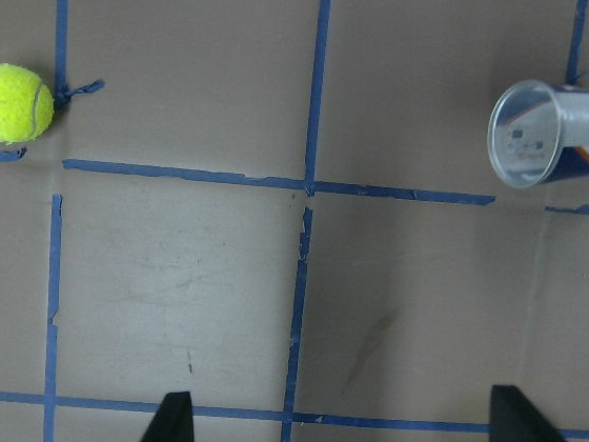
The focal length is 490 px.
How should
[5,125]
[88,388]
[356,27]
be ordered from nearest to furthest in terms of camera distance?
[5,125], [356,27], [88,388]

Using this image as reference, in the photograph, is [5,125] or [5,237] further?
[5,237]

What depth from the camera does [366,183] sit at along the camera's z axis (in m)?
0.47

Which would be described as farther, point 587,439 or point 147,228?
point 587,439

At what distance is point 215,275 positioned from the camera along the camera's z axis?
48.3 cm

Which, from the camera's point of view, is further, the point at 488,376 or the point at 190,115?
the point at 488,376

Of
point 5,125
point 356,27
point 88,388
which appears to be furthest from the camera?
point 88,388

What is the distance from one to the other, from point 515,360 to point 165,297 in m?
0.36

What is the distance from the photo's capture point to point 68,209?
1.548 feet

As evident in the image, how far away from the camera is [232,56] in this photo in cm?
45.8

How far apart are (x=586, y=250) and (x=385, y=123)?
0.24 metres

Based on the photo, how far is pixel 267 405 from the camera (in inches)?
19.70

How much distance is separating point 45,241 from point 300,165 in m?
0.26

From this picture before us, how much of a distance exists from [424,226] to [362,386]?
0.579ft

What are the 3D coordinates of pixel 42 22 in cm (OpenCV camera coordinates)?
(-23.1, -18.2, 45.0)

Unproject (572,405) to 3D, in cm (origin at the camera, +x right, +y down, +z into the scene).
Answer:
(29.4, 19.5, 50.8)

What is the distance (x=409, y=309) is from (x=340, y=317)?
7.1 centimetres

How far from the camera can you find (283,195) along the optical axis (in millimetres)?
475

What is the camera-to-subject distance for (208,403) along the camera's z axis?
0.50 metres

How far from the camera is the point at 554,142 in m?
0.39

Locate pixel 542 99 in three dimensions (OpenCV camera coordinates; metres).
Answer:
(0.201, -0.099, 0.393)

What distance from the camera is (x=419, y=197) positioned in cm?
47.7

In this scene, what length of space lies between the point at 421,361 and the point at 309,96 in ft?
0.95
